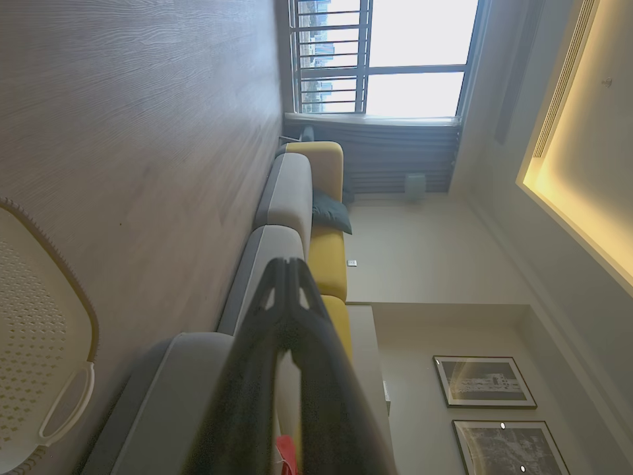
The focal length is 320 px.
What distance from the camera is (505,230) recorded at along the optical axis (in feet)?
11.67

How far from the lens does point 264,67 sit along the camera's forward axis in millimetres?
2577

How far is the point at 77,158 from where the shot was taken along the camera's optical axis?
618mm

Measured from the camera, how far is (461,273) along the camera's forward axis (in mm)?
3073

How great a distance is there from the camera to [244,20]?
196.0 cm

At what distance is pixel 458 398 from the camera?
248.8cm

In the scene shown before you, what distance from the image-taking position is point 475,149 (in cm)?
382.0

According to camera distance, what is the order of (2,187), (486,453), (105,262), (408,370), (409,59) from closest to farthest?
(2,187) < (105,262) < (486,453) < (408,370) < (409,59)

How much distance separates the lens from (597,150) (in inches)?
111.13

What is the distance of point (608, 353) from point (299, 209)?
2502 millimetres

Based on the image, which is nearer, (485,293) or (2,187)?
(2,187)

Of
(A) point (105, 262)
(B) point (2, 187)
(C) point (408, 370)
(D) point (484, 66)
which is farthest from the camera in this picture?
(D) point (484, 66)

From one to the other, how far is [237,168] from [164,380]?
1.32m

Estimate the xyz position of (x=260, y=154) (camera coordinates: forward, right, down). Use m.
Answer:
(2.394, -0.432, -0.631)

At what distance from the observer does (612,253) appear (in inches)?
105.48

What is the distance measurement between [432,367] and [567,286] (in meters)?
1.35

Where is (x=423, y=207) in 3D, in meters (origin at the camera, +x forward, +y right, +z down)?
(4.012, 1.294, -0.369)

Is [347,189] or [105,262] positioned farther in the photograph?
[347,189]

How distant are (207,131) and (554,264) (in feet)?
10.21

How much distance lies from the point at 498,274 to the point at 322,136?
2.37 metres

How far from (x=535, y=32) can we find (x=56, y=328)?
4174 mm

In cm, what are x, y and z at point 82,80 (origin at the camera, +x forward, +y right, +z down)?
(62.6, -49.4, -33.2)

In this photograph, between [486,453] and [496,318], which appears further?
[496,318]
